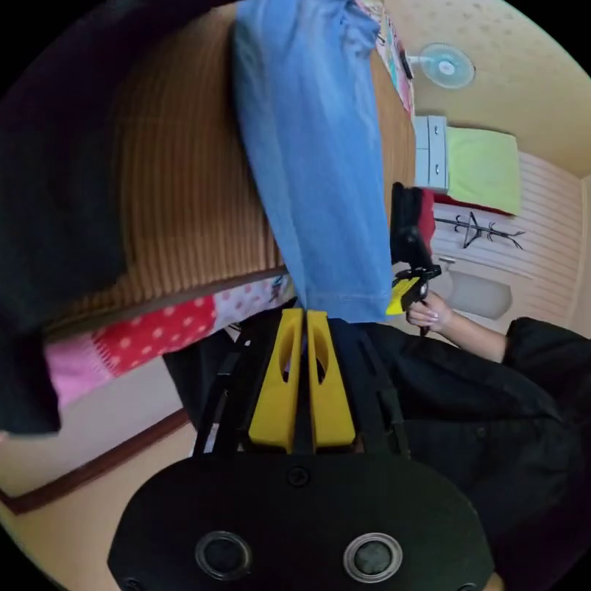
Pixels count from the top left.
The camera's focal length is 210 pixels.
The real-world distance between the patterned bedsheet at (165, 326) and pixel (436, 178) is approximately 2391 mm.
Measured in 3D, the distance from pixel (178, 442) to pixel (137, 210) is 1236 mm.
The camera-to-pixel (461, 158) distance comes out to 1424 mm.
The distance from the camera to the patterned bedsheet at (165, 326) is 181 mm.
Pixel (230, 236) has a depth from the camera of 215 mm.
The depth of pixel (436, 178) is 1588 mm.
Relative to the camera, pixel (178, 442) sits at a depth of 851 mm.
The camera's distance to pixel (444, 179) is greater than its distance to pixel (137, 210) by 1406 mm.
